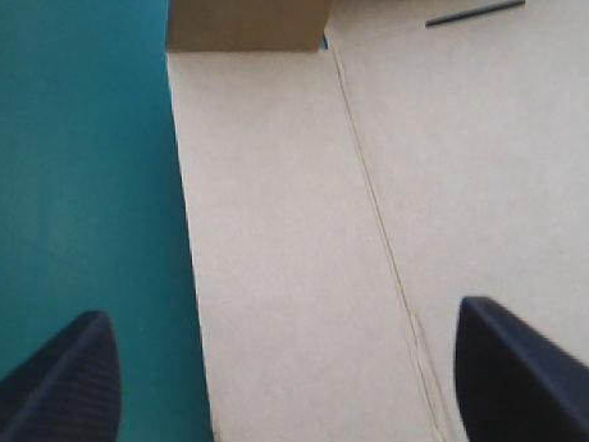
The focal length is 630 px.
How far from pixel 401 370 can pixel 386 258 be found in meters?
0.056

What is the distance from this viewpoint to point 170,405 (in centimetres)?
31.5

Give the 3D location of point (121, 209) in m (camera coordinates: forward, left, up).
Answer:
(0.362, 0.100, 0.007)

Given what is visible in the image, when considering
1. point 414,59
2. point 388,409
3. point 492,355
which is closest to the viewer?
point 492,355

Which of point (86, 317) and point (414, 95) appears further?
point (414, 95)

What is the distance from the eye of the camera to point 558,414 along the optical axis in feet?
0.269

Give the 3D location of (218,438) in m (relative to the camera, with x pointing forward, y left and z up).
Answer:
(0.302, 0.036, -0.101)

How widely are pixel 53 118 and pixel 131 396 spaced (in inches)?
7.24

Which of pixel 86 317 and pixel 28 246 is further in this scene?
pixel 28 246

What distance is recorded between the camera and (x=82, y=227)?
1.181 feet

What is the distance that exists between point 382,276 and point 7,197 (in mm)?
225

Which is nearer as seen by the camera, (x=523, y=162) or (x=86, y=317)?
(x=86, y=317)

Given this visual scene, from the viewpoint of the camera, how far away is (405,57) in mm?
380

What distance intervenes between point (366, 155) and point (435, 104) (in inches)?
2.01

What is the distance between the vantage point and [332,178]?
0.352 metres

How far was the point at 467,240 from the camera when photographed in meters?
0.328

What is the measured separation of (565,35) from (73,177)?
0.301m

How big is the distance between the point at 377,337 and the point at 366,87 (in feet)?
0.487

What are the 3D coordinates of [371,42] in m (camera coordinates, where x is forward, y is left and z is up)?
(0.387, -0.048, 0.110)

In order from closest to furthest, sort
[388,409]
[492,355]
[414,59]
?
[492,355] → [388,409] → [414,59]

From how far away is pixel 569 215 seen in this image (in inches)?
12.84

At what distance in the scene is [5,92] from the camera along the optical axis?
409 millimetres

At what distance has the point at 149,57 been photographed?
15.97 inches
